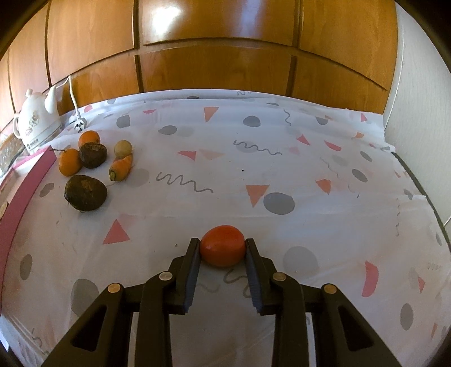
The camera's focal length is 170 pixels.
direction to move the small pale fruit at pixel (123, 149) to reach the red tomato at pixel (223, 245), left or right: right
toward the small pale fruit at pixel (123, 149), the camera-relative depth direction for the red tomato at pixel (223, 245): farther
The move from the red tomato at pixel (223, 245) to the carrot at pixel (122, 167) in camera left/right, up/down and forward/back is 111 millimetres to the left, 63 millimetres up and 62 millimetres forward.
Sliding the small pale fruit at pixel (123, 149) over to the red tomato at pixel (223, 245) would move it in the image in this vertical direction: down.
